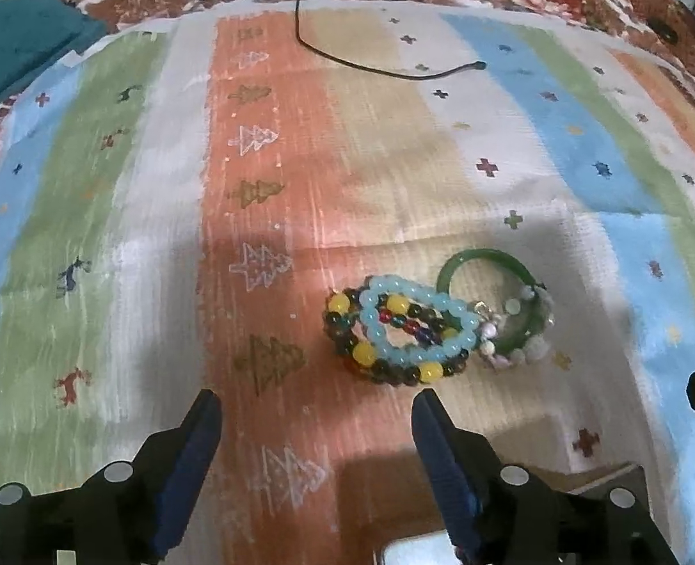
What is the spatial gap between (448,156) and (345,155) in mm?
87

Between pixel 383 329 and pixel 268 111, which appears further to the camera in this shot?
pixel 268 111

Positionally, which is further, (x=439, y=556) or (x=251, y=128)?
(x=251, y=128)

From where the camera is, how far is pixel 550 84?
0.403 metres

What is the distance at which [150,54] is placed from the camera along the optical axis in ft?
1.277

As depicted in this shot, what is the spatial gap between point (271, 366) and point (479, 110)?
12.38 inches

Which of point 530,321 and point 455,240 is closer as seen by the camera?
point 530,321

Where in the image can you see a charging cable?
[343, 63]

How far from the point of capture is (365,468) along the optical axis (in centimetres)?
19.7

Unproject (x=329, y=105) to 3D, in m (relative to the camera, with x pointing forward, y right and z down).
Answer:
(0.342, -0.014, -0.165)

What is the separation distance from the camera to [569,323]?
249 millimetres

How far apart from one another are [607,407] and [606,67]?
0.563 meters

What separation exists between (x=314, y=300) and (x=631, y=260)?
10.64 inches

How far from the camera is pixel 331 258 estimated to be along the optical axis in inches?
10.34

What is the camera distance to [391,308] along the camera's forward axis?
0.250 m

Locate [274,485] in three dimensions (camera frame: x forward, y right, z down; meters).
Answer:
(0.185, -0.037, 0.106)

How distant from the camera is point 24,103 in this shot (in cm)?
33.5

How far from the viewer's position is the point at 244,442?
196mm
